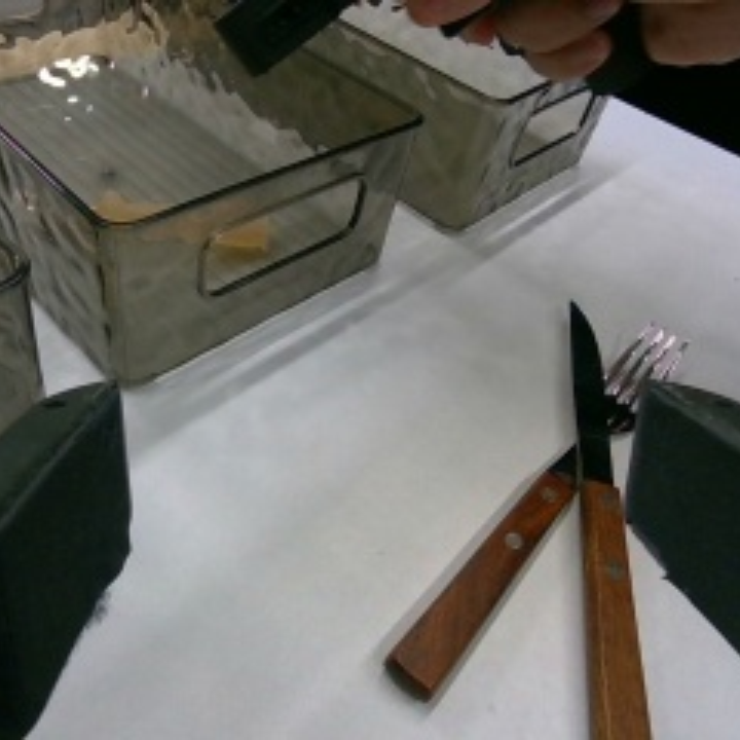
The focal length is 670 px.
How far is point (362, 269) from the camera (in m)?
0.326
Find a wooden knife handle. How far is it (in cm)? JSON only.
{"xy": [423, 658], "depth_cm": 19.2}
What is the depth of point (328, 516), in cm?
23.2
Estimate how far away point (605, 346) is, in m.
0.319
